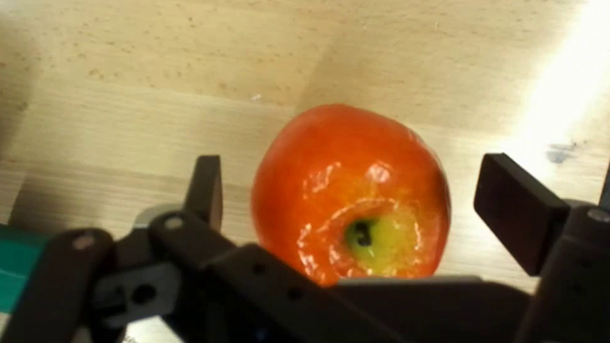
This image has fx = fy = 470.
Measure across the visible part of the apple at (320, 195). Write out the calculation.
Actual size: about 7.4 cm
Endpoints: (251, 202), (446, 184)
Apparent size = sqrt((446 - 251)^2 + (202 - 184)^2) = 196 px
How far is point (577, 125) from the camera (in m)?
0.234
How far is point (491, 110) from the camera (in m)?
0.233
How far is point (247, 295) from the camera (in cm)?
8.1
